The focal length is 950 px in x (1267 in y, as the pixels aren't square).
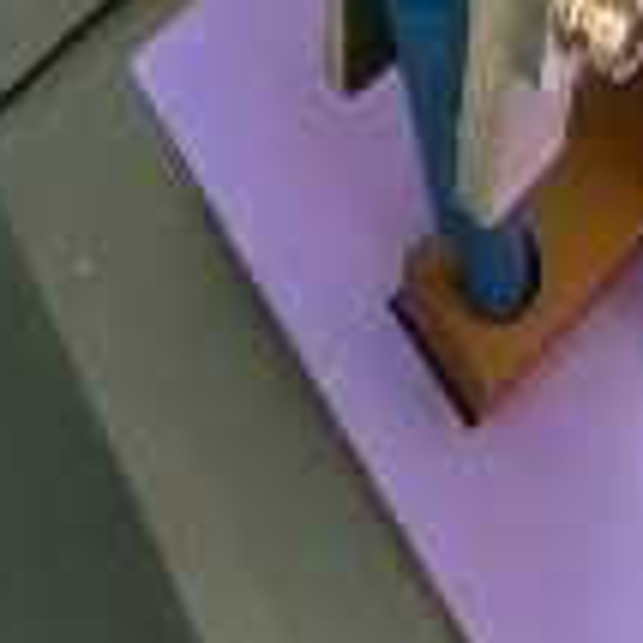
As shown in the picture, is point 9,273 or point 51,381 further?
point 9,273

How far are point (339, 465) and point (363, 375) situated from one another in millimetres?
55

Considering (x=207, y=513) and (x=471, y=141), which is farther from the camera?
(x=207, y=513)

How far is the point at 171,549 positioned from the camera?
28.7 cm

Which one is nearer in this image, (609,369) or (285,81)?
(609,369)

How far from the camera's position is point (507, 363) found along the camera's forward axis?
7.98 inches

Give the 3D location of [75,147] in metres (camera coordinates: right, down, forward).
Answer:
(-0.088, -0.047, 0.344)

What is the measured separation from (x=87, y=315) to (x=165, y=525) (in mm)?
64

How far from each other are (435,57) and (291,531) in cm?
15.4

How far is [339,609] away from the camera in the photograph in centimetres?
26.8

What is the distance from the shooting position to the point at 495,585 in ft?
0.682

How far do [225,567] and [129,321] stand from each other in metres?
0.073

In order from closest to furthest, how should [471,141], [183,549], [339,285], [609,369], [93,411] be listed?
1. [471,141]
2. [609,369]
3. [339,285]
4. [183,549]
5. [93,411]

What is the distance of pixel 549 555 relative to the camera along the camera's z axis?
207 millimetres

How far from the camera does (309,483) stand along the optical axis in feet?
0.925

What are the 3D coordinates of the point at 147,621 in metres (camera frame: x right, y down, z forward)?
(-0.047, 0.062, 0.262)

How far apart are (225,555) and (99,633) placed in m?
0.048

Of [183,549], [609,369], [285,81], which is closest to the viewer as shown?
[609,369]

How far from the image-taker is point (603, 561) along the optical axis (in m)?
0.204

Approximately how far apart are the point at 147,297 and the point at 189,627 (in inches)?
3.36

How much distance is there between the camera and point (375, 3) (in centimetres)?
16.0

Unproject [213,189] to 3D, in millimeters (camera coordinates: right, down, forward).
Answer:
(-29, -27, 259)

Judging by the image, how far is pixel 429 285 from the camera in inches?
8.17
